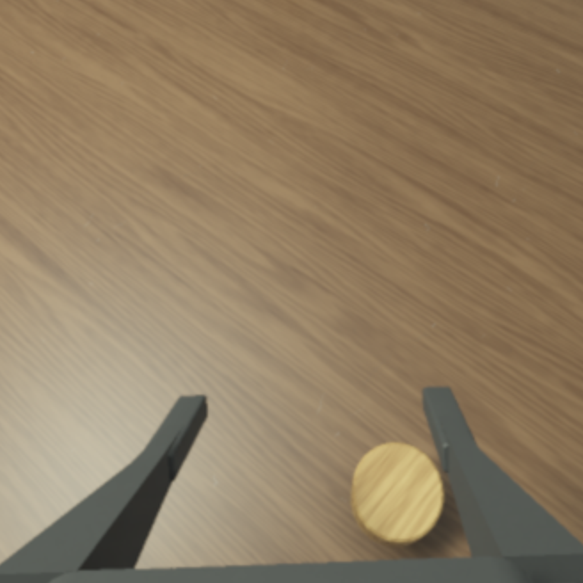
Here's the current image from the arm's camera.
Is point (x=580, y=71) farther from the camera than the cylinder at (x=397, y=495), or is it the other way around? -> point (x=580, y=71)
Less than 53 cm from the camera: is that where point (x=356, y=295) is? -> yes
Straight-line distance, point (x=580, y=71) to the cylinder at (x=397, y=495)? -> about 30.0 cm
